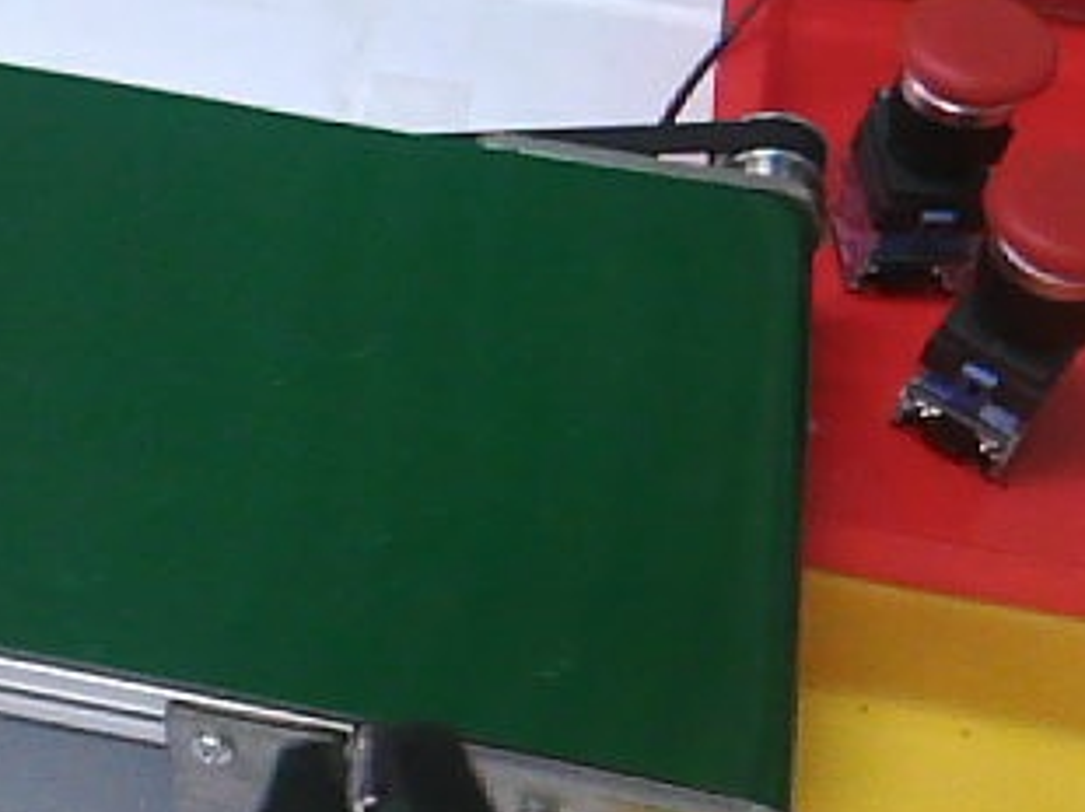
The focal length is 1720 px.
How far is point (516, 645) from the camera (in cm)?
31.4
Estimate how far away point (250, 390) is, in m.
0.347
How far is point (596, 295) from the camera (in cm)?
36.5
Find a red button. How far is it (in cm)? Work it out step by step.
Location: (974, 47)
Opposite edges: (904, 49), (1055, 49)
Size in pixels = 1055 − 904 = 151 px
True size ≈ 3.5 cm
Distance = focal length × true size ÷ size in pixels = 1720 × 3.5 ÷ 151 = 39.9 cm
